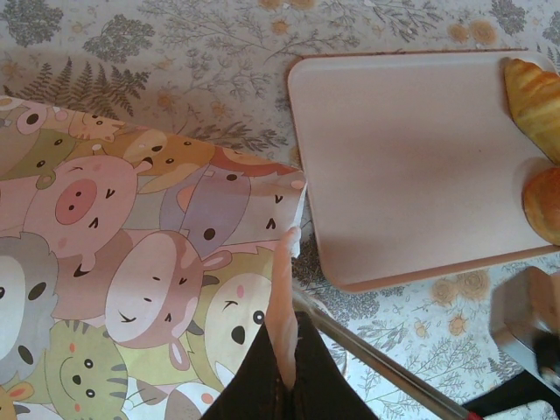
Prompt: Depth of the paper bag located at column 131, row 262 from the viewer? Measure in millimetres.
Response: 173 millimetres

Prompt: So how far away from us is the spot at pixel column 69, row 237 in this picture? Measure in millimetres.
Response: 181 millimetres

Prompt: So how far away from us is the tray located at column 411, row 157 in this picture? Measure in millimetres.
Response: 404 millimetres

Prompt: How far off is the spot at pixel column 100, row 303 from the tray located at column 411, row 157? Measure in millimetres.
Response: 357 millimetres

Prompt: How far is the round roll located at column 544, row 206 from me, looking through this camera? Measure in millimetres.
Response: 391 millimetres

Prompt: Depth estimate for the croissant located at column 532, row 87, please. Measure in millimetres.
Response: 416 millimetres

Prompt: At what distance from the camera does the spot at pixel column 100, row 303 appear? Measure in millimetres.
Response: 165 millimetres

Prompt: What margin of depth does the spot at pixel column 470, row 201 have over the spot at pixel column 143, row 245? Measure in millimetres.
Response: 229 millimetres

